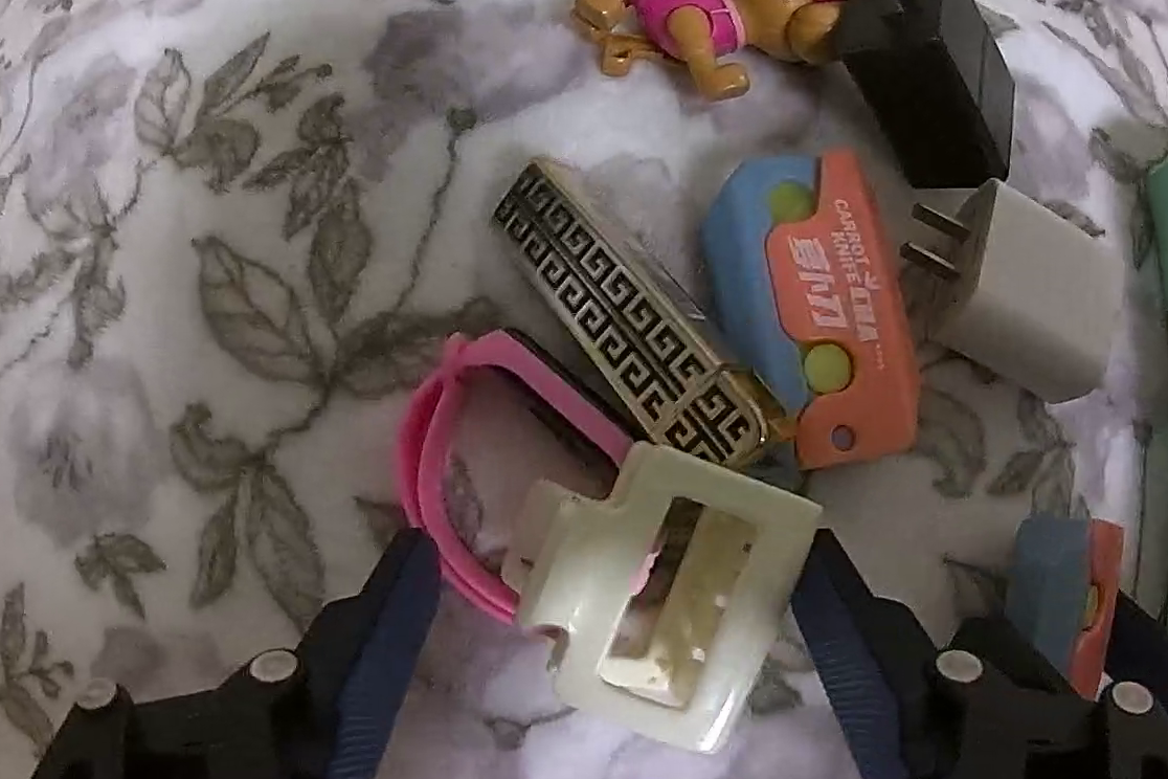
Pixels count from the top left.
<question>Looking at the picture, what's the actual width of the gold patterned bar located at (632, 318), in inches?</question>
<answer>0.9 inches</answer>
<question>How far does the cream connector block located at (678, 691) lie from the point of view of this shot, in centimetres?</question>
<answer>10.3 centimetres</answer>
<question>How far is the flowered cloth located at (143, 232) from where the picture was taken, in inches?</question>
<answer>6.0 inches</answer>
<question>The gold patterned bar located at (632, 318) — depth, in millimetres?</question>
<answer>122 millimetres</answer>
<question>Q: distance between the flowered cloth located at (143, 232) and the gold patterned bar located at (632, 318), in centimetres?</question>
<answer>14.9 centimetres</answer>
